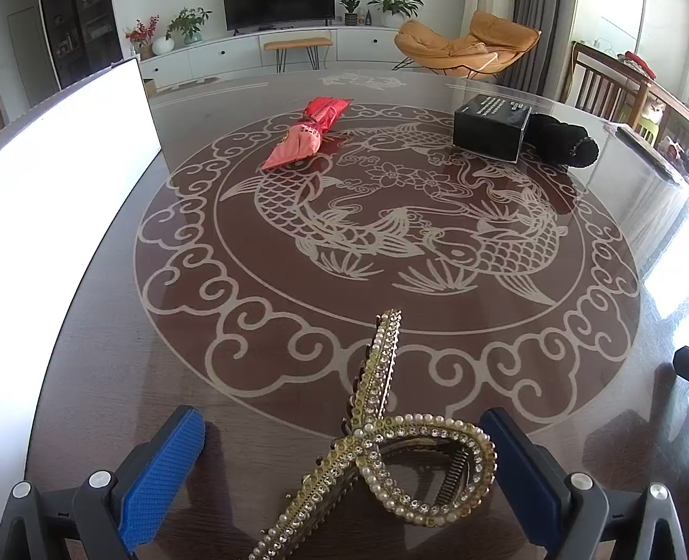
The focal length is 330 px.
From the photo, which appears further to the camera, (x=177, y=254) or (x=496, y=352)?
(x=177, y=254)

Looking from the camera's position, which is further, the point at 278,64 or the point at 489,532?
the point at 278,64

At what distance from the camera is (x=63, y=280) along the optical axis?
0.455ft

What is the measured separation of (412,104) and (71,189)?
33.6 cm

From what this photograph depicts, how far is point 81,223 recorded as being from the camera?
157 millimetres

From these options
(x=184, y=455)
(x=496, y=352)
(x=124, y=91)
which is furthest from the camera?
(x=124, y=91)

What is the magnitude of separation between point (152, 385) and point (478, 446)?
0.416 feet

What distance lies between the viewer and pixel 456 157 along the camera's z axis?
0.25 metres

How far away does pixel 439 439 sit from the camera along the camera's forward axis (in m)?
0.08

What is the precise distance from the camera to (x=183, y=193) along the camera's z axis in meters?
0.21

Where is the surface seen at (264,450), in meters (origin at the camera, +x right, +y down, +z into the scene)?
(-0.029, 0.060, 0.104)

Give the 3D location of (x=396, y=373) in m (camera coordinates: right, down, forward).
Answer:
(0.021, 0.036, 0.125)

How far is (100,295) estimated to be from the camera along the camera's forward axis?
0.15 m

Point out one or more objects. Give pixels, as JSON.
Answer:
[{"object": "glass table", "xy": [613, 399]}]

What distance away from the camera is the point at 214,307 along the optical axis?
14.5 cm

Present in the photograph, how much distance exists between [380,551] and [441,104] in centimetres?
40.9

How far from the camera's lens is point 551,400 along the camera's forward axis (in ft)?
0.38

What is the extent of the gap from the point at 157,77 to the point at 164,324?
3.10 metres
